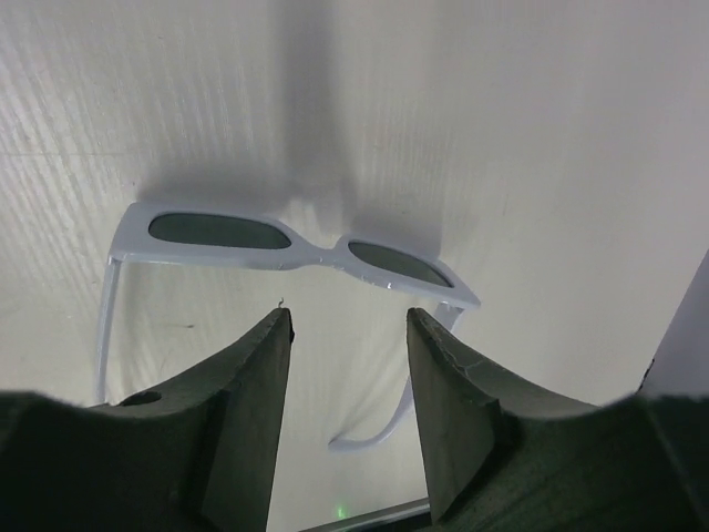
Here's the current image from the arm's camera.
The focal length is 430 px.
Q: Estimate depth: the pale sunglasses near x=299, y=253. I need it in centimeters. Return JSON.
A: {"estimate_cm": 16.3}
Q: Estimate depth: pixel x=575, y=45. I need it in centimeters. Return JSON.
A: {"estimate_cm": 18.1}
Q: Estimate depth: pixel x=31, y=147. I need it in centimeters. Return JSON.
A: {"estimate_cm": 14.8}
